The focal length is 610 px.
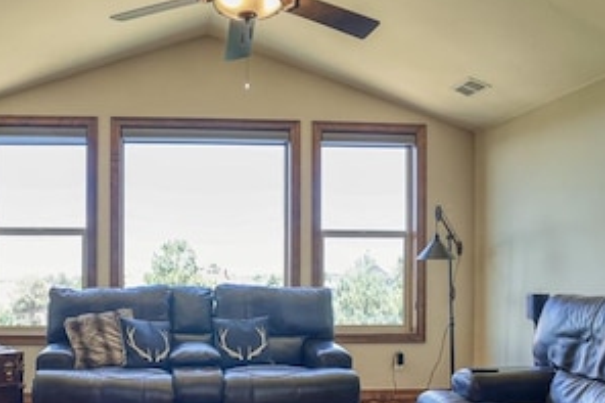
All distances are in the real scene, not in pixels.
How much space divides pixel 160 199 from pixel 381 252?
2.04 m

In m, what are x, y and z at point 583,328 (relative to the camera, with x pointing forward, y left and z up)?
(3.37, -1.48, -0.69)

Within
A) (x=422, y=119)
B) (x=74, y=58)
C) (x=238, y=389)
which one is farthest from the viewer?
(x=422, y=119)

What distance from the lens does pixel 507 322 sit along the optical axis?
5.15 metres

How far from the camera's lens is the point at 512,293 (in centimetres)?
515

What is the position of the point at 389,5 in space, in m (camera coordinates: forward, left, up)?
(4.17, -0.52, 1.21)

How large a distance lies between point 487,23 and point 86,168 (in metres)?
3.27

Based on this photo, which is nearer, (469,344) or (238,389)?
(238,389)

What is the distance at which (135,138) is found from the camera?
532 centimetres

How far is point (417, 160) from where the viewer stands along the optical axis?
226 inches

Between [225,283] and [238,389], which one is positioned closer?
[238,389]

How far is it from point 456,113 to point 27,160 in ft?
12.2

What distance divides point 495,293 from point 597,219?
1.31 metres

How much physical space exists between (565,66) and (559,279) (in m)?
1.46

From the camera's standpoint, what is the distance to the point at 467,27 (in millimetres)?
4202

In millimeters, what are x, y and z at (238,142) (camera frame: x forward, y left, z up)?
(5529, 593, 502)

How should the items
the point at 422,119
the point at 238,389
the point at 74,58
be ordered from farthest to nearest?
the point at 422,119
the point at 74,58
the point at 238,389

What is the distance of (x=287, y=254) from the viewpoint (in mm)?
5419

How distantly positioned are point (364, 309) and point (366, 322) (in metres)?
0.11

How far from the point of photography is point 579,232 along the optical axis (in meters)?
4.44

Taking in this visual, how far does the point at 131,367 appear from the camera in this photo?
4.08 meters

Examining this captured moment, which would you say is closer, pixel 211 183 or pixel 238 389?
pixel 238 389

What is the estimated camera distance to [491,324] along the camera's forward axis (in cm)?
538
